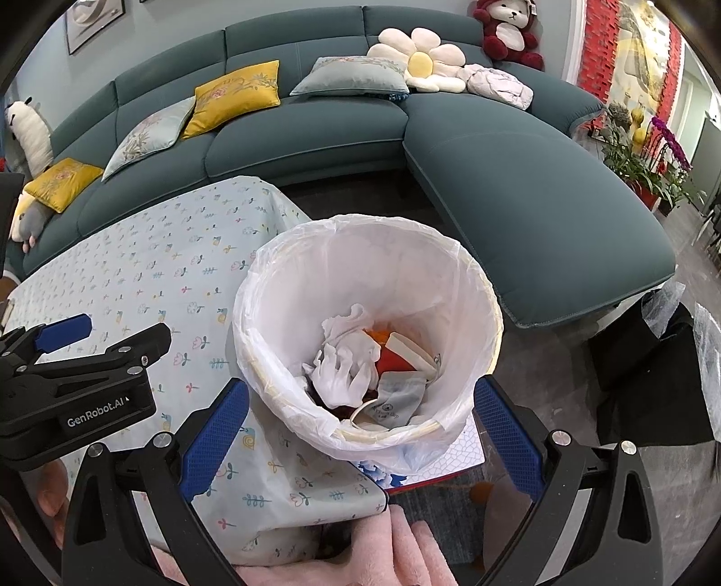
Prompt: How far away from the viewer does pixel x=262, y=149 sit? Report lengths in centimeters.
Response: Maybe 75.0 cm.

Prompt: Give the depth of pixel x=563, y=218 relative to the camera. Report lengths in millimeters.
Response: Roughly 427 mm from the viewpoint.

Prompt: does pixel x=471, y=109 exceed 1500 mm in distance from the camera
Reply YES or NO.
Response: NO

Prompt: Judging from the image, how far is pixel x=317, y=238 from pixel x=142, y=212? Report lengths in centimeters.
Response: Around 46.0 cm.

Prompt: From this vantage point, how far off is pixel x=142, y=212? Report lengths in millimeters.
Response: Somewhere near 439 mm.

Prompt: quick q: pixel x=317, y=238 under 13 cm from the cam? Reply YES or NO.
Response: NO

